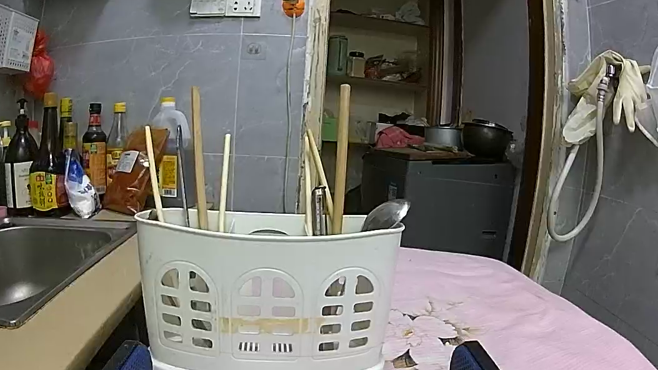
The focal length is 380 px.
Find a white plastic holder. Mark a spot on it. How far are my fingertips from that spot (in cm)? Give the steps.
Where the fingertips would meet: pixel (296, 338), depth ≈ 13.1 cm
White plastic holder: pixel (244, 311), depth ≈ 23.8 cm
Forward = object depth - fingertip depth = 23.8 - 13.1 = 10.7 cm
Right of the fingertips ≈ -3.3 cm
Down from the fingertips ≈ 1.2 cm
Total distance = √(forward² + right² + down²) = √(10.7² + (-3.3)² + 1.2²) = 11.3 cm
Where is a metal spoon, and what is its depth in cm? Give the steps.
Pixel: (387, 215)
Edge pixels: (365, 218), (407, 211)
Span in pixels = √((407 - 365)² + (218 - 211)²) = 43 px
True span ≈ 3.1 cm
Depth = focal length · true span / span in pixels = 380 · 3.1 / 43 = 27.4 cm
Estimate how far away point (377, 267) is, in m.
0.248
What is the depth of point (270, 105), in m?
0.866
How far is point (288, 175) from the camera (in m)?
0.915
